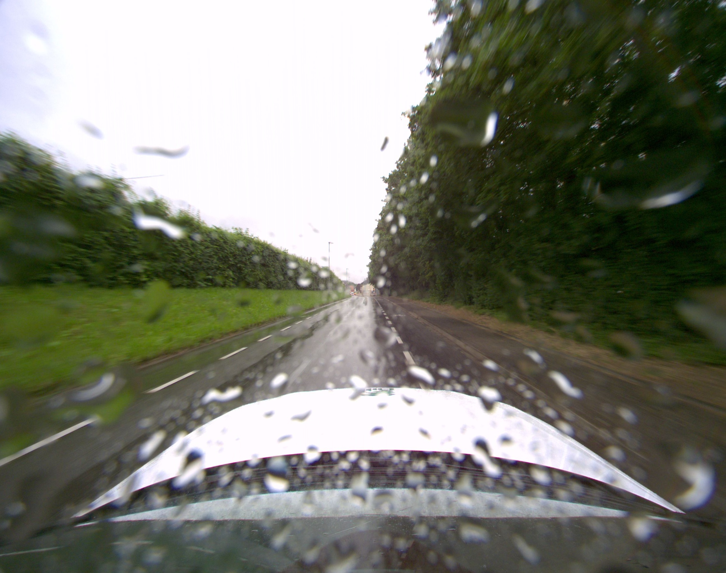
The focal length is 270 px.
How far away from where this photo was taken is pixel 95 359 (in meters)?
4.87

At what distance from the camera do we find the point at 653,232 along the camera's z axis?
485 cm

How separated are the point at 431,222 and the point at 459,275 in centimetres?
377

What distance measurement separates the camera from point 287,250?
84.3ft

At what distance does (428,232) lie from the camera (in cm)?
1366

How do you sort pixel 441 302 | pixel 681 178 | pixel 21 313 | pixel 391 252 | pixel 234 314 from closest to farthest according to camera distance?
1. pixel 681 178
2. pixel 21 313
3. pixel 234 314
4. pixel 441 302
5. pixel 391 252

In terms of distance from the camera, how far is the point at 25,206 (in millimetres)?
6153

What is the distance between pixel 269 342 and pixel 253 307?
20.1 feet

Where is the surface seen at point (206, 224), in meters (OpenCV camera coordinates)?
(-7.50, -2.75, 12.60)

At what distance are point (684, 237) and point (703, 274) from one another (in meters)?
0.62

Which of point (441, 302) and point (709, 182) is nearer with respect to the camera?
point (709, 182)

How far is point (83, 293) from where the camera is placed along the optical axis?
22.8 ft

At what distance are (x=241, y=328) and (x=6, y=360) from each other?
5936 millimetres

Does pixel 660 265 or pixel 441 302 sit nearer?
pixel 660 265

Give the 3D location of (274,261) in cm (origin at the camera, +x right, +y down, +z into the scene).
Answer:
(-759, -185, 2194)

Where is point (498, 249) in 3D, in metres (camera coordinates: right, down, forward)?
(4.32, -1.16, 8.97)

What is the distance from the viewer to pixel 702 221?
395cm

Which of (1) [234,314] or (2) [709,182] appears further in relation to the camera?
(1) [234,314]

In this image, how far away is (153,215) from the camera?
379 inches

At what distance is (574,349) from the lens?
18.6 ft

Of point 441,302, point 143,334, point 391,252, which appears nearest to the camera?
point 143,334

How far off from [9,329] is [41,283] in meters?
2.96

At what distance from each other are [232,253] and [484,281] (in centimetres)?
1364
